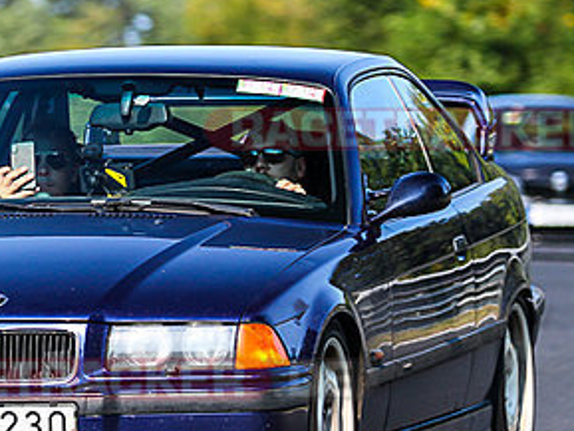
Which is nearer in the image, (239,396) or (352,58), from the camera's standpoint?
(239,396)

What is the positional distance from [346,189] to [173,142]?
0.77 m

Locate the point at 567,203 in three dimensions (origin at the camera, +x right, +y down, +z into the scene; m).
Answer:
(2.75, -0.12, 51.60)

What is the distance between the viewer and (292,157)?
17.1m

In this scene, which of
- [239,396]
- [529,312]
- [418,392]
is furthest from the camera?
[529,312]

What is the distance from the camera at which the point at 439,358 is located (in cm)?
1752

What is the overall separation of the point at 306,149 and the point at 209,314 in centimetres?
257

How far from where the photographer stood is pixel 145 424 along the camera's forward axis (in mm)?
14531

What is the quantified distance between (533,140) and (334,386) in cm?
3688

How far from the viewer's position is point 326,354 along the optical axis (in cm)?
1534

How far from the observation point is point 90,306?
14.6m

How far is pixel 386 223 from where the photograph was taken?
1710 cm

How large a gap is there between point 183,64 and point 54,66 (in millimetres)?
621

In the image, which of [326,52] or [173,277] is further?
[326,52]

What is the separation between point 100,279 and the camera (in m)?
14.8

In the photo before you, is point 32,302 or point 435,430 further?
point 435,430

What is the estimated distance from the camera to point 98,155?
1735 centimetres

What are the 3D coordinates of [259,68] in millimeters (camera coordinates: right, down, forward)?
(-94, -496, 17692)

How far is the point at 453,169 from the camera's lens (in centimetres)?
1944

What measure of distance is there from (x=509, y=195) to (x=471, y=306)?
2.30m

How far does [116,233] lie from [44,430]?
4.44 feet

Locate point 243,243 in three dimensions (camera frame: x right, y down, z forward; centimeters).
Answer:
(-13, 8, 1567)

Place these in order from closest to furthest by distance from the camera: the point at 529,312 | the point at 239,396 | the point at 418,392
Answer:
the point at 239,396 → the point at 418,392 → the point at 529,312
